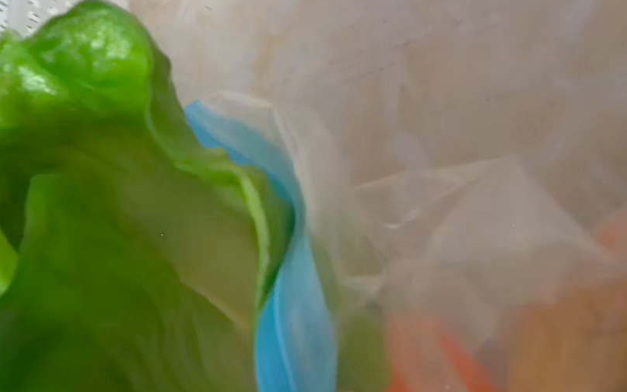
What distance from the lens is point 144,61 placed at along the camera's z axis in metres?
0.102

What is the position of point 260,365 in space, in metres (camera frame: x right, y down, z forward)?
(-0.008, 0.023, 0.082)

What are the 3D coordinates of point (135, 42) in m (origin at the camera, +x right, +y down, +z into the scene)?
(-0.036, -0.029, 0.101)

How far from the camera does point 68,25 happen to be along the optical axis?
0.101 meters

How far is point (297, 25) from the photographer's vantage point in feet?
0.954

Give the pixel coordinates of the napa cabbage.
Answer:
[23,308]

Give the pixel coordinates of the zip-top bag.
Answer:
[499, 221]

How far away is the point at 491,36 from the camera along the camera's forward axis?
8.59 inches

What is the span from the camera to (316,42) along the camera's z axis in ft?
0.923

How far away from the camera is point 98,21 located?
0.328 feet

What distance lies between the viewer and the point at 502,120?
0.704 feet

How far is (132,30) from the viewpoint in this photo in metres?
0.101
